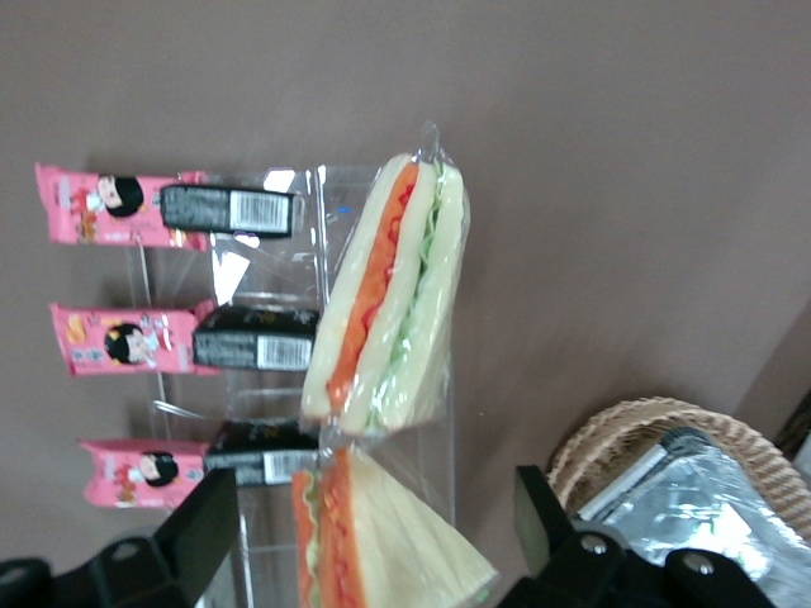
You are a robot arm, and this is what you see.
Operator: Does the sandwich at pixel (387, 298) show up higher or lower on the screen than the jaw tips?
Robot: higher
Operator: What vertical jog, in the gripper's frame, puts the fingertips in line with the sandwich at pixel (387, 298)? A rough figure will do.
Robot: 5 cm up
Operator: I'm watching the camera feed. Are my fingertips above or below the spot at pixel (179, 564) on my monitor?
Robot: above
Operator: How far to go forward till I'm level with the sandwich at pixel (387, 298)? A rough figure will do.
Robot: 7 cm
